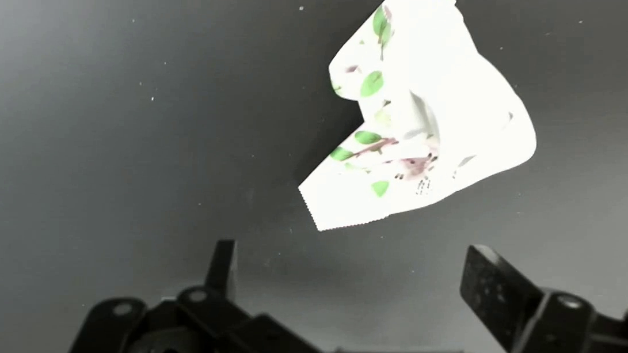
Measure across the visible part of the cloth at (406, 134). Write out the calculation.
Physical span ≈ 12.4 cm
Edges: (358, 29), (436, 201)
Span in pixels = √((436 − 358)² + (201 − 29)²) = 189 px
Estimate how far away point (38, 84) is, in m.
0.302
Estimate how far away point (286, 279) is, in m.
0.419
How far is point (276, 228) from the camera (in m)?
0.381
